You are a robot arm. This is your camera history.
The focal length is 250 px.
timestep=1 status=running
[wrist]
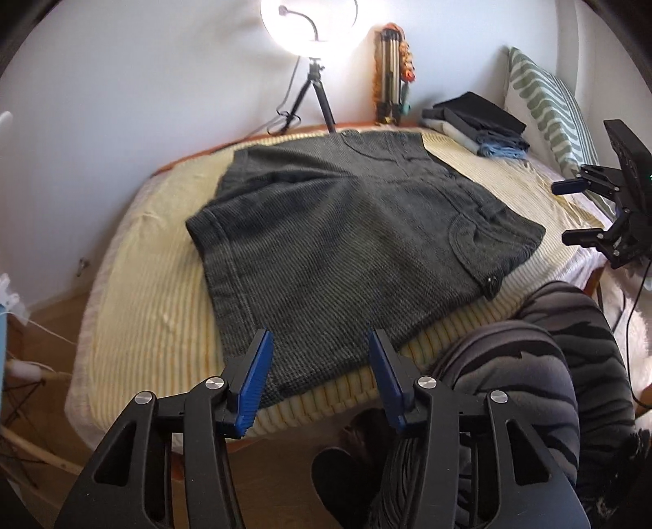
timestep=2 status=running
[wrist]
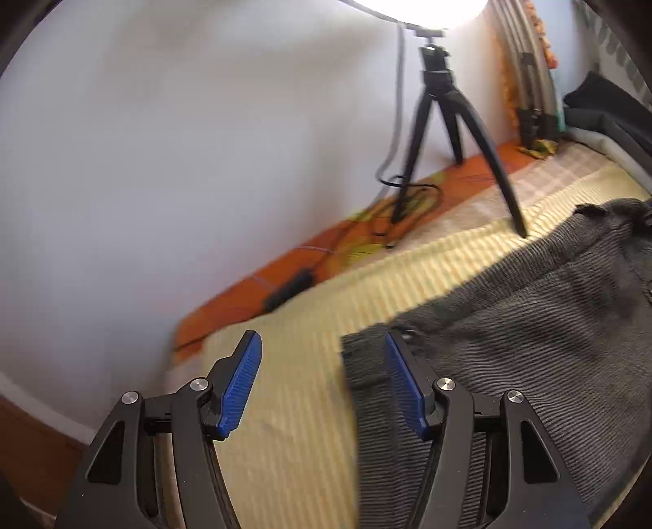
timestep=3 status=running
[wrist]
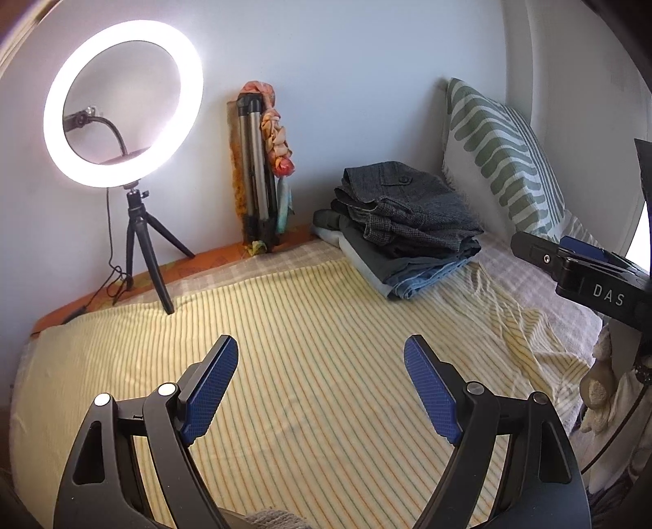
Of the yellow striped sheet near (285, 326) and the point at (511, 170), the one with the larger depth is the point at (511, 170).
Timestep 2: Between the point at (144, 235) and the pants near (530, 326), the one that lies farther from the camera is the point at (144, 235).
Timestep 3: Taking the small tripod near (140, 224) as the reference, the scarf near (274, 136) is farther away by 4.8 centimetres.
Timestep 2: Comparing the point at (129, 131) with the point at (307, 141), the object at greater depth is the point at (307, 141).
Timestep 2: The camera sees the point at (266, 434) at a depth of 17.8 centimetres.
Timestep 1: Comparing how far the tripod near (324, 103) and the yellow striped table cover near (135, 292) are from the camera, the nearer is the yellow striped table cover.
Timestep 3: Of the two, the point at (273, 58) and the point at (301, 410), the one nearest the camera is the point at (301, 410).
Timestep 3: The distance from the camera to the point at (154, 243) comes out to 40.5 centimetres.
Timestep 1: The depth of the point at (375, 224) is 23.7 centimetres.
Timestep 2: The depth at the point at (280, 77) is 18.1 centimetres.
